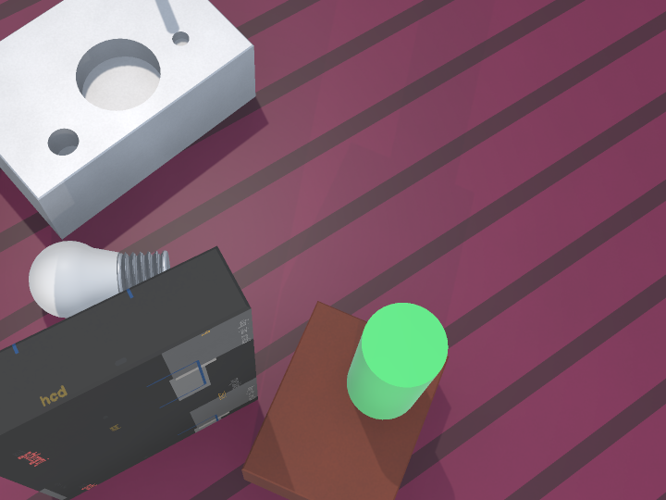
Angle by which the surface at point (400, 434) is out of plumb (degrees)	90 degrees
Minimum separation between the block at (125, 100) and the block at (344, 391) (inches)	3.4 in
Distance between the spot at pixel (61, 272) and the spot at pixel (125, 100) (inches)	2.8 in
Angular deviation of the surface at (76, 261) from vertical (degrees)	67 degrees
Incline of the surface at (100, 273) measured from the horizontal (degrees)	18 degrees
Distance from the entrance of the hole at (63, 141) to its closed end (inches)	0.5 in
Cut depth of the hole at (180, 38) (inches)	0.2 in
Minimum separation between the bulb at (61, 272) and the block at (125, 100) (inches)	0.3 in
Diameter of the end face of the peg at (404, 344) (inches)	0.9 in
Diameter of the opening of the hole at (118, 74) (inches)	1.2 in
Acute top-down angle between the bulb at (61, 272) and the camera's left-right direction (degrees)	5 degrees
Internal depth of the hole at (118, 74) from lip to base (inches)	0.5 in
